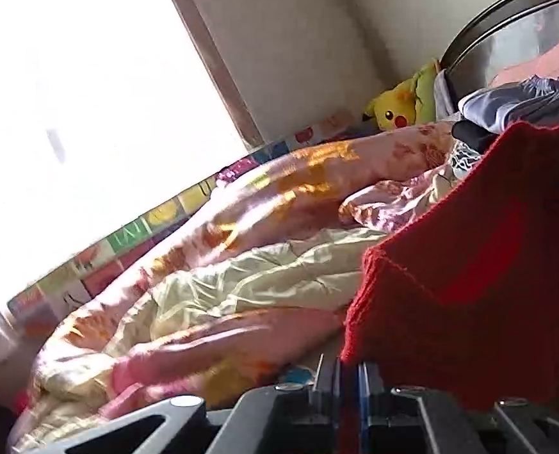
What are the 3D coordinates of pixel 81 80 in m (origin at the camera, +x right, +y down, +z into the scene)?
(-0.864, -0.628, 1.860)

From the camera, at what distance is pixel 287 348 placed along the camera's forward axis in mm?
996

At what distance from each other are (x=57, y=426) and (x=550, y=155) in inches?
47.59

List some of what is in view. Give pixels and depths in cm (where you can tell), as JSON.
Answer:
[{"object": "dark curved headboard", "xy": [506, 16], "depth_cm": 136.6}, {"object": "yellow plush toy", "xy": [398, 102], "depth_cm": 194.5}, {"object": "red knitted sweater", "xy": [525, 280]}, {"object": "window", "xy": [43, 119]}]

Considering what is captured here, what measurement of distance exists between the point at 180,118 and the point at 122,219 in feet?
1.601

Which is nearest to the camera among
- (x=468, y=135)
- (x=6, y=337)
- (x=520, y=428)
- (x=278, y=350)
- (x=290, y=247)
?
(x=520, y=428)

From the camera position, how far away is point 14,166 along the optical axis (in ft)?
5.833

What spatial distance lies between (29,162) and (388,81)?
166.6cm

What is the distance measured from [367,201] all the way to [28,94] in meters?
1.539

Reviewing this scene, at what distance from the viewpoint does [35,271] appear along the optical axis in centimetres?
179.7

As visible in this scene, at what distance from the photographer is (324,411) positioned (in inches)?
4.11

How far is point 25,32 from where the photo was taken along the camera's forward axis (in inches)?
69.63

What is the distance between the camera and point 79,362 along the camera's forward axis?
117.6cm

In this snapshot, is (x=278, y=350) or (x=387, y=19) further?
(x=387, y=19)

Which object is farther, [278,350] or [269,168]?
[269,168]

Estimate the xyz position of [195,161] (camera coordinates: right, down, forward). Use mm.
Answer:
(-361, -282, 2011)

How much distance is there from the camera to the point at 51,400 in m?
1.125

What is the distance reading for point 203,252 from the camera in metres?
1.293
